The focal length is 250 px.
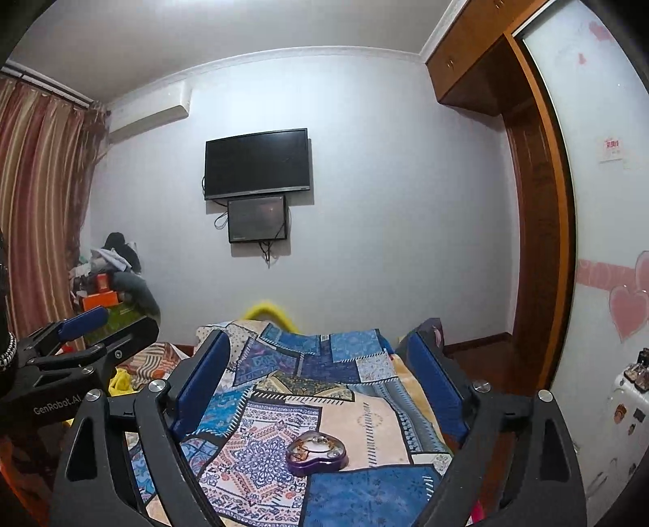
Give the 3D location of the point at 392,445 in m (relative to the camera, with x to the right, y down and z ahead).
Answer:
(0.140, 0.323, 0.358)

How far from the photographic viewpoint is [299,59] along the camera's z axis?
58.66 inches

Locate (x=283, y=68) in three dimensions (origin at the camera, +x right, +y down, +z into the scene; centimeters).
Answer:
(-25.9, -157.6, 150.0)

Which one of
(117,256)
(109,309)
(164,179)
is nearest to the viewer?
(109,309)

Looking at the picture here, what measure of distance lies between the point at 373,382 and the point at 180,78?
100.69 inches

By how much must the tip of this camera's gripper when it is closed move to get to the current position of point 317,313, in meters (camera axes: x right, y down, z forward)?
(0.007, 0.278, 1.583)

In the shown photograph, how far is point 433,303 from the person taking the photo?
1.71 meters

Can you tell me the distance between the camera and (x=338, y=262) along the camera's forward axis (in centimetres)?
167.1

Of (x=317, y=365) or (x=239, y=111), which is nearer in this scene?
(x=317, y=365)

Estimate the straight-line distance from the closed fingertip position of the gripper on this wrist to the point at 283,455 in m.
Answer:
0.39

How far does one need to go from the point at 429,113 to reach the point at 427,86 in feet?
0.94

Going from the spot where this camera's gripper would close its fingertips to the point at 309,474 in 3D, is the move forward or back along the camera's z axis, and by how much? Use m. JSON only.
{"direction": "forward", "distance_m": 0.177}

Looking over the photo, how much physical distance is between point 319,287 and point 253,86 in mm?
1615

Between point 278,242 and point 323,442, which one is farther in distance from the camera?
point 278,242

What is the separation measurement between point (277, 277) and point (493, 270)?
1.72 metres

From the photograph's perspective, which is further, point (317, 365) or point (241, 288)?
point (241, 288)

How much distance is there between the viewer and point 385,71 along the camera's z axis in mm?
1502

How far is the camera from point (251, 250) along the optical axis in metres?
1.66

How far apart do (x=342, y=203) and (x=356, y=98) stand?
847mm

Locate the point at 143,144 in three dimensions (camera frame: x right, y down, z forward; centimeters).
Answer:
(-146.4, -104.6, 155.9)

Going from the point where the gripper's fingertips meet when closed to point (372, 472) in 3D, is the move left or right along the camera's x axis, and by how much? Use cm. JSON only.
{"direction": "right", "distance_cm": 8.8}

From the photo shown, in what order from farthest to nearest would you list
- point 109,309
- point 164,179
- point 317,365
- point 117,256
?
point 164,179 → point 117,256 → point 109,309 → point 317,365

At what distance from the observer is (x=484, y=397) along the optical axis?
2.89 inches

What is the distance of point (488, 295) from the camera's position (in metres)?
1.71

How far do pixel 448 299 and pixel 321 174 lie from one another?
1304 millimetres

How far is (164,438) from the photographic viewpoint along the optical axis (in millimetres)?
56

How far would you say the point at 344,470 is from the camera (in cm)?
31.2
